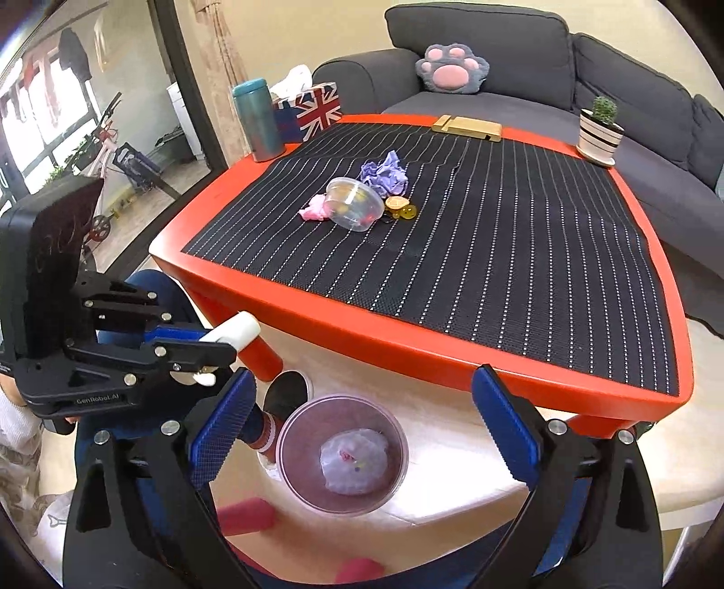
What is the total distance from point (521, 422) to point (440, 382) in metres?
0.13

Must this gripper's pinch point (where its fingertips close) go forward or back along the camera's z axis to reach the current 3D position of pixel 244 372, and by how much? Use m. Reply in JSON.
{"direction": "back", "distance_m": 0.027}

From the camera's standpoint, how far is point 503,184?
11.87 inches

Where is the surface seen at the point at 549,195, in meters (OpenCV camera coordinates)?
(0.237, -0.124, 0.279)

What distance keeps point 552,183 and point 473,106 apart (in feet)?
1.85

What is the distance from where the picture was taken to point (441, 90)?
80.7 centimetres

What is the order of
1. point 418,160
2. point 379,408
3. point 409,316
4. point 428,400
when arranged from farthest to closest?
point 428,400, point 379,408, point 418,160, point 409,316

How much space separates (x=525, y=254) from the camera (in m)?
0.23

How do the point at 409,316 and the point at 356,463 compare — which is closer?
the point at 409,316

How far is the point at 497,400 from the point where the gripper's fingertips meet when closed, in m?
0.06

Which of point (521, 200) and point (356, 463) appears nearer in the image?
point (521, 200)

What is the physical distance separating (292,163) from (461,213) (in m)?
0.28

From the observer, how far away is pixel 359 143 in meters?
0.43

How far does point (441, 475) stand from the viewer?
0.49 m

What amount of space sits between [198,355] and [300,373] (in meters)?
0.56

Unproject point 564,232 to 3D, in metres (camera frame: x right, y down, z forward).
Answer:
(0.219, -0.066, 0.238)

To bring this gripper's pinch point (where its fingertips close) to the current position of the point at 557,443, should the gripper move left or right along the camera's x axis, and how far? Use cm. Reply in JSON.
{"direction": "right", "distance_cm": 5.5}

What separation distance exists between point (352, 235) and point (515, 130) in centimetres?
45.1

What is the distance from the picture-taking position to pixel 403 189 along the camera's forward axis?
291 mm

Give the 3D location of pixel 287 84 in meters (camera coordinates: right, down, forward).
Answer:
(-0.156, -0.439, 0.451)

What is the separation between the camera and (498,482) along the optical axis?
445 millimetres

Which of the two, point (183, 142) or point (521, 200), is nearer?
point (521, 200)

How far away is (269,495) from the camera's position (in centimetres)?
49.7

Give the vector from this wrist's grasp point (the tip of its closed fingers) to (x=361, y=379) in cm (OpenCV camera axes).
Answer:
(-0.1, 17.5, 53.7)

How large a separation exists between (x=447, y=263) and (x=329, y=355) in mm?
547

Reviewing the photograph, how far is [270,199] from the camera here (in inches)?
13.81

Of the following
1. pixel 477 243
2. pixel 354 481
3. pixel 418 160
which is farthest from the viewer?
pixel 354 481
